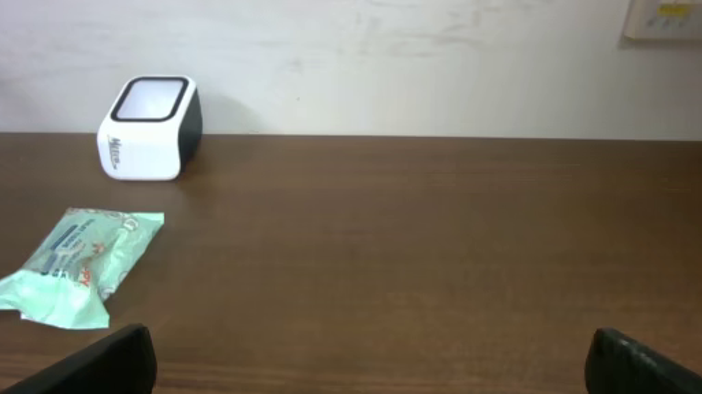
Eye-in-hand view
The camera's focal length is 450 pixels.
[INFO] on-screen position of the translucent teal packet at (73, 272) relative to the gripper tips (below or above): above
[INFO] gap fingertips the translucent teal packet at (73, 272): 11.8 inches
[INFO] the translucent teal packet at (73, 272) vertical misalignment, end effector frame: 4.4 inches down
